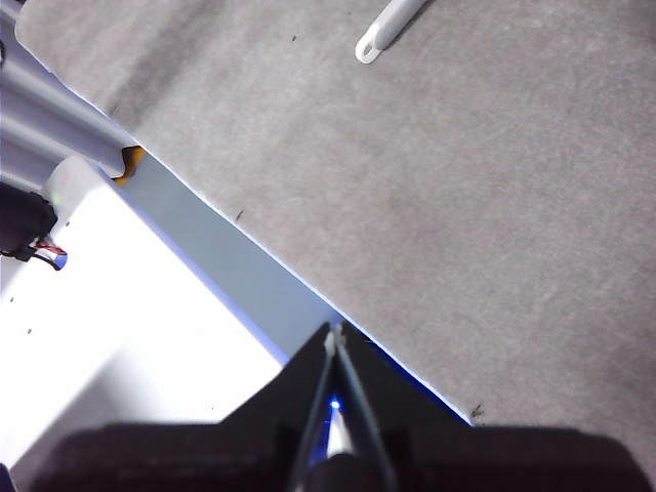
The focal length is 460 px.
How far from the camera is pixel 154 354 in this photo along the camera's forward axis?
36.4cm

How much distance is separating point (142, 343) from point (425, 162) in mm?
262

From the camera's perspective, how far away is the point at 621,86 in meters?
0.262

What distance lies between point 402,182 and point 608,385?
6.38 inches

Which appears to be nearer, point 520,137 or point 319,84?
point 520,137

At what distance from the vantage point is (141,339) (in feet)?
1.227

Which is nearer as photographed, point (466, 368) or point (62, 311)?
point (466, 368)

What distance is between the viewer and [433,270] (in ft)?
0.919

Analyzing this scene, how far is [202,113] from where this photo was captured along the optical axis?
0.412 metres

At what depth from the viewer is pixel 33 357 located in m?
0.426

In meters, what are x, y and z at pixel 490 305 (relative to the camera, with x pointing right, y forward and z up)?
(0.087, 0.260, -0.035)

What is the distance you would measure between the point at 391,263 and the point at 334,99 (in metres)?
0.140

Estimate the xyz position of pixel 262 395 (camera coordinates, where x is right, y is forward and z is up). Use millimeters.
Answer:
(-14, 89, -29)

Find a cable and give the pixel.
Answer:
[47,260]

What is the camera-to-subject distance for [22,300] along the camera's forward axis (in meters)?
0.456

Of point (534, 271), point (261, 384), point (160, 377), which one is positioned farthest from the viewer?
point (160, 377)

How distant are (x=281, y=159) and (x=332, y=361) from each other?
10.50 inches

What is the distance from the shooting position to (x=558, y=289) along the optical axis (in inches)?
9.75
